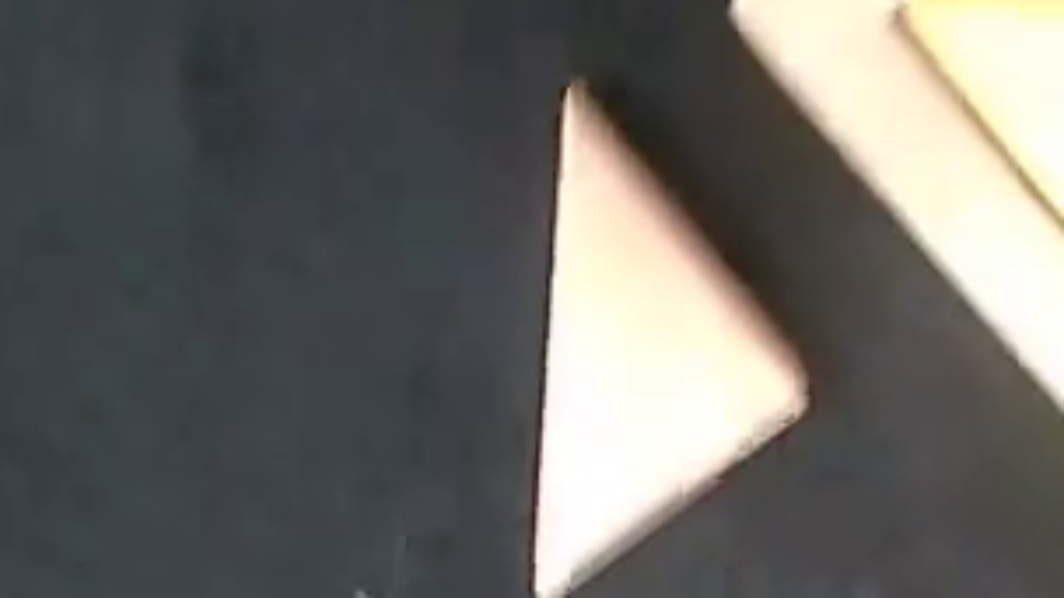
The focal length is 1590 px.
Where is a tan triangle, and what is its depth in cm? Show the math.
Position in the image: (638, 358)
Endpoints: (543, 345), (795, 358)
Size in pixels = √((795 - 543)² + (358 - 345)²) = 252 px
True size ≈ 2.5 cm
Depth = focal length · true size / size in pixels = 1590 · 2.5 / 252 = 15.8 cm
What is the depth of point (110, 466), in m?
0.170
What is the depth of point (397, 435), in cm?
16.6
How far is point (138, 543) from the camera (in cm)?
17.4
